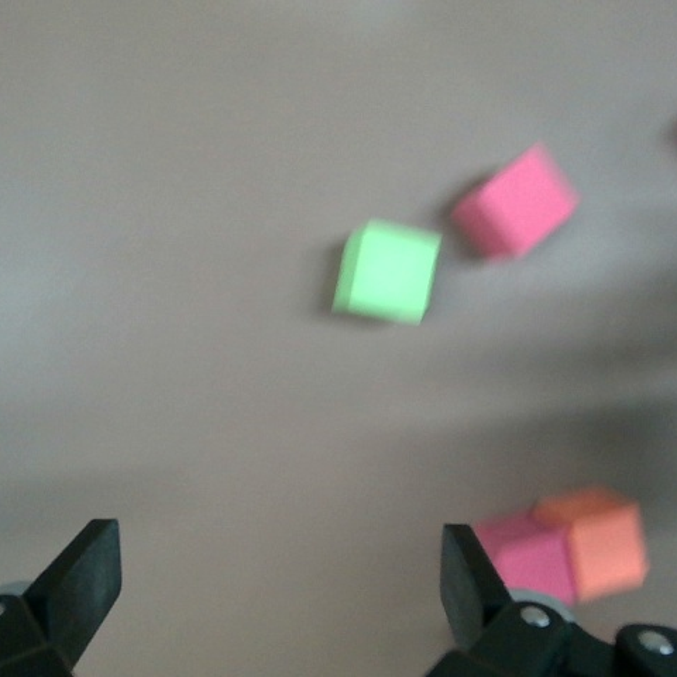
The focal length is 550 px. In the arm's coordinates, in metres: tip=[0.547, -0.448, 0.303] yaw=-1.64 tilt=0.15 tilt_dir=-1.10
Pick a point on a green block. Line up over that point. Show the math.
Green block: pixel (388, 264)
Spot straight below the gripper: (260, 413)
Gap right in the picture: about 0.100 m
Gap up in the picture: about 0.120 m
Picture right, in the arm's axes = (cos(yaw), sin(yaw)) = (cos(-1.64), sin(-1.64)) = (-0.069, -0.998)
Picture up, in the arm's axes = (-sin(yaw), cos(yaw)) = (0.998, -0.069)
Move = gap right * picture right + gap up * picture up = 0.100 * (-0.069, -0.998) + 0.120 * (0.998, -0.069) = (0.113, -0.108) m
New position = tip + move = (0.547, -0.448) + (0.113, -0.108) = (0.660, -0.556) m
Length of the move = sqrt(0.113^2 + (-0.108)^2) = 0.156 m
Already lined up (within 0.02 m)? 0.156 >= 0.02, so no
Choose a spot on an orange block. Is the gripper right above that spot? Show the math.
Orange block: pixel (608, 553)
Spot straight below the gripper: (260, 413)
Gap right in the picture: about 0.286 m
Gap up in the picture: about -0.122 m
Picture right, in the arm's axes = (cos(yaw), sin(yaw)) = (cos(-1.64), sin(-1.64)) = (-0.069, -0.998)
Picture up, in the arm's axes = (-sin(yaw), cos(yaw)) = (0.998, -0.069)
Move = gap right * picture right + gap up * picture up = 0.286 * (-0.069, -0.998) + (-0.122) * (0.998, -0.069) = (-0.141, -0.277) m
New position = tip + move = (0.547, -0.448) + (-0.141, -0.277) = (0.406, -0.725) m
Length of the move = sqrt((-0.141)^2 + (-0.277)^2) = 0.311 m
Lined up (within 0.02 m)? 0.311 >= 0.02, so no
